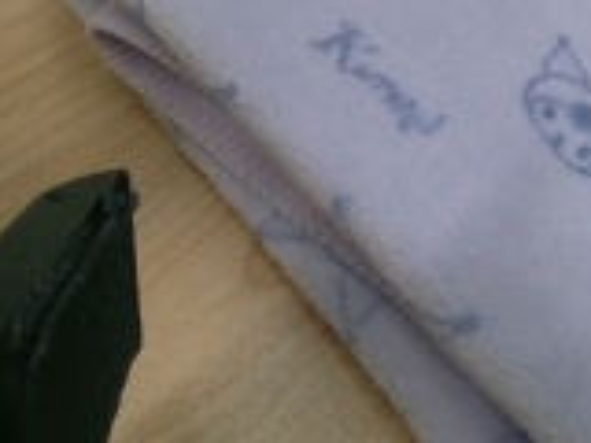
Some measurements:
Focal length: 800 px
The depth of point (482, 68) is 5.5 in.
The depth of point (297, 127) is 5.1 in.
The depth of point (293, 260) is 5.7 in.
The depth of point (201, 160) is 6.1 in.
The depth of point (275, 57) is 5.3 in.
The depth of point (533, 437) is 4.7 in.
